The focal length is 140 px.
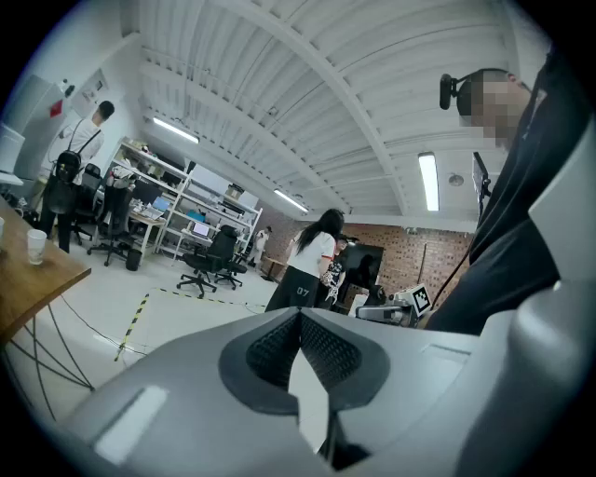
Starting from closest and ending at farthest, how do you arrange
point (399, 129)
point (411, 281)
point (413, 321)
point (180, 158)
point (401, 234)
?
point (413, 321) → point (399, 129) → point (411, 281) → point (401, 234) → point (180, 158)

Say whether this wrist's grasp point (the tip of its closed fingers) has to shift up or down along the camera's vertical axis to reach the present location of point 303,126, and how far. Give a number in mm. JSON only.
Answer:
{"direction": "up", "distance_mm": 1666}

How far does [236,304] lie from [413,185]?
356.3cm

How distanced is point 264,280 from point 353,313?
2779mm

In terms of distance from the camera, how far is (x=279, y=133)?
6.719 ft

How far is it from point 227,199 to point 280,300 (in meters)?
2.949

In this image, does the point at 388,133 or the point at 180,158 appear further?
the point at 180,158

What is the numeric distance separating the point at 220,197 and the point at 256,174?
1152 millimetres

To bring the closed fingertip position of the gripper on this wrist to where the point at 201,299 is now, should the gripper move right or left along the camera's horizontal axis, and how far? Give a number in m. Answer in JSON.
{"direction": "left", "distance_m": 1.360}

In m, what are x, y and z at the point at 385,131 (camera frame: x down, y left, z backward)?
(-1.293, -1.090, -1.341)

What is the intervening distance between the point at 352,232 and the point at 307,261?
2467mm

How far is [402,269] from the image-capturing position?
2237 millimetres

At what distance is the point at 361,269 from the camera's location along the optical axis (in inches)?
84.94

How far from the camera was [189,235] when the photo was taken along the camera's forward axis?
2.290 metres

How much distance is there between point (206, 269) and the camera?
1785mm

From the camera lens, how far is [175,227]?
109.70 inches

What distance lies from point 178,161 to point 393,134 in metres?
5.282

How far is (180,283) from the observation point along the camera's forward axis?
1.591 m

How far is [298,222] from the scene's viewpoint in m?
5.146

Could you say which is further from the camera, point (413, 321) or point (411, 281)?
point (411, 281)

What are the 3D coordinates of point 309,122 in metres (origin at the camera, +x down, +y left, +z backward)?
(-1.597, -0.171, -1.663)

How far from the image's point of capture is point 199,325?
3.818ft

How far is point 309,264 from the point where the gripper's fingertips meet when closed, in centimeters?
112.8

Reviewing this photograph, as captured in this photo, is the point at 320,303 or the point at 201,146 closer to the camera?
the point at 320,303

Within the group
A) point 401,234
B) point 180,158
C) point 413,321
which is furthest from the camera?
point 180,158

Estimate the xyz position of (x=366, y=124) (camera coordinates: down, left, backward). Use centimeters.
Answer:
(-123.1, -76.2, -121.8)

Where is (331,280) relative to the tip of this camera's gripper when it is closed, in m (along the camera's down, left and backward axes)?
(0.433, -0.360, -1.326)
